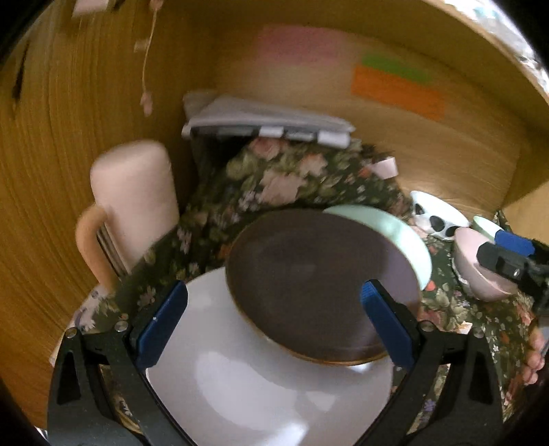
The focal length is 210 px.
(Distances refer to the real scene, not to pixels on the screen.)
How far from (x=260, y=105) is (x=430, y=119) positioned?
1.096 ft

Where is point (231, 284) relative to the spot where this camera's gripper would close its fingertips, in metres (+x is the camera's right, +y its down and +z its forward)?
(-0.033, 0.015, 0.028)

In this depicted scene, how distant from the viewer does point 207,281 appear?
0.610 feet

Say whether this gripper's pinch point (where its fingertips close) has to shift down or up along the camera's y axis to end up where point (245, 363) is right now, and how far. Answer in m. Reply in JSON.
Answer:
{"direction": "down", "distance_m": 0.080}

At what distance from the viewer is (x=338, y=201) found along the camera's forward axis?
1.001ft

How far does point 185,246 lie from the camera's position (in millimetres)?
202

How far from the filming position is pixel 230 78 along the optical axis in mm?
335

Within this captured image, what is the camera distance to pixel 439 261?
0.835 ft

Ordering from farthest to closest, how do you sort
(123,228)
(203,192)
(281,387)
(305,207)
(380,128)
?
(380,128) → (305,207) → (203,192) → (123,228) → (281,387)

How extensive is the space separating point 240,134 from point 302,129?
0.07m

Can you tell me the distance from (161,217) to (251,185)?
138 millimetres

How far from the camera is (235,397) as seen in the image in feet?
0.38

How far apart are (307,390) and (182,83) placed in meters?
0.39

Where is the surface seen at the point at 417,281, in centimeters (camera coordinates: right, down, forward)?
(14.8, 6.3, 17.4)

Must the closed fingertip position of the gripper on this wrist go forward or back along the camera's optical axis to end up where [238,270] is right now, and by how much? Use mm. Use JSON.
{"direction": "forward", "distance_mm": 49}

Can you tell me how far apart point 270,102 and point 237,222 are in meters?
0.24

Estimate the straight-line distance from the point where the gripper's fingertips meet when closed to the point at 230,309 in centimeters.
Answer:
7.7

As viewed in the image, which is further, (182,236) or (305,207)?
(305,207)

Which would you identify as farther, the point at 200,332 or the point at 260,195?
the point at 260,195

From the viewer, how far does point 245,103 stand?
0.955ft

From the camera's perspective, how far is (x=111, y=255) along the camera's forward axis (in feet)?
0.58

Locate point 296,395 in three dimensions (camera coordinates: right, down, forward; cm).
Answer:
(1.7, 13.4, 12.0)

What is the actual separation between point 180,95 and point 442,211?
543 millimetres

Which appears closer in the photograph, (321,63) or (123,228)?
(123,228)

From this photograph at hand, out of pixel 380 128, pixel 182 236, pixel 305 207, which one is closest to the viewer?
pixel 182 236

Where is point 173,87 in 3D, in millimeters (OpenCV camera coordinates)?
(-138, -183, 223)

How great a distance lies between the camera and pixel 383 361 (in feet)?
0.46
